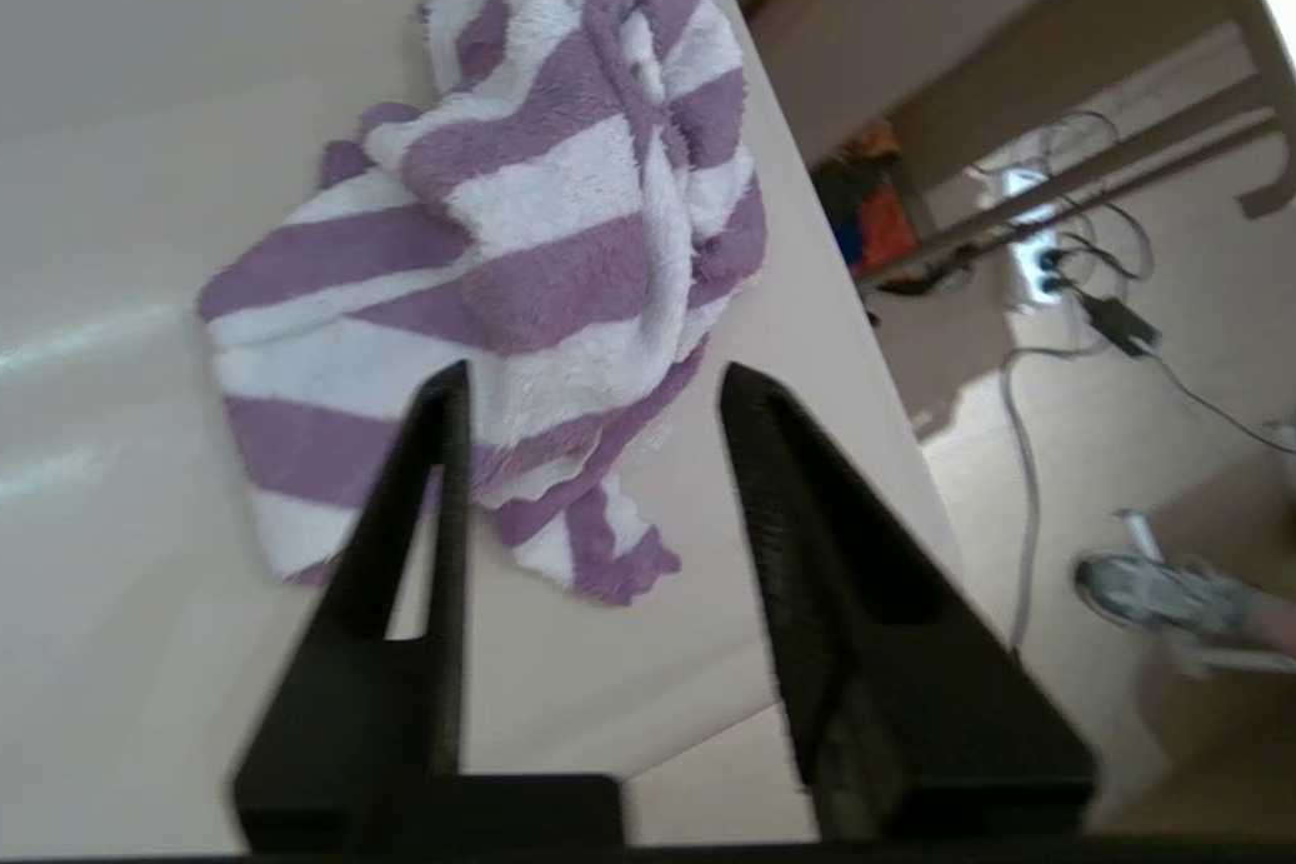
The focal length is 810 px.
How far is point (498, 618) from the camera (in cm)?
26.0
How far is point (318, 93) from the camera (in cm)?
26.1
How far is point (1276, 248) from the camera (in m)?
1.418
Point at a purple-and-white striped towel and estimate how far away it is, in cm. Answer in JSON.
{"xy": [523, 240], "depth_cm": 20.4}
